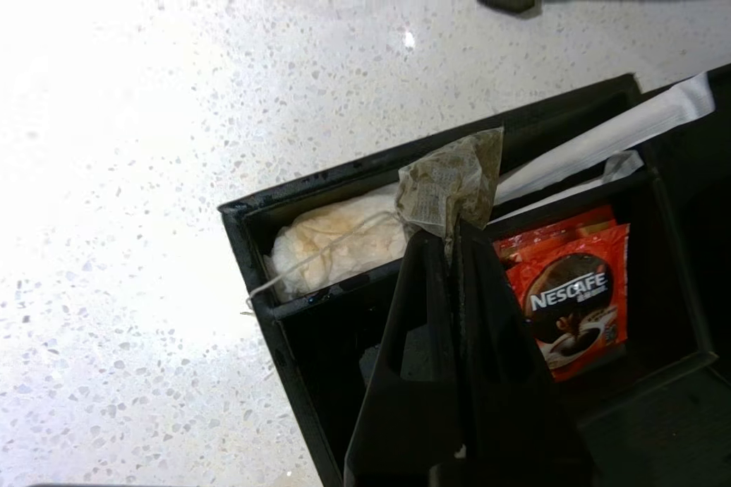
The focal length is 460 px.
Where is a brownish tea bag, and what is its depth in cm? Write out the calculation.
Position in the image: (451, 183)
Edge pixels: (403, 223), (499, 171)
Size in pixels = √((499 - 403)² + (223 - 171)²) = 109 px
Actual size ≈ 3.4 cm
Depth = focal length × actual size / size in pixels = 460 × 3.4 / 109 = 14.3 cm
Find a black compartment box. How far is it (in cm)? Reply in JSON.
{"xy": [289, 339], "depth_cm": 14.6}
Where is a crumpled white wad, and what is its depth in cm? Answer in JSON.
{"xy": [329, 234], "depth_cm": 15.1}
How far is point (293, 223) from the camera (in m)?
0.154
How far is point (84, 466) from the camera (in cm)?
20.3
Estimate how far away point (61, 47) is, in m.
0.237
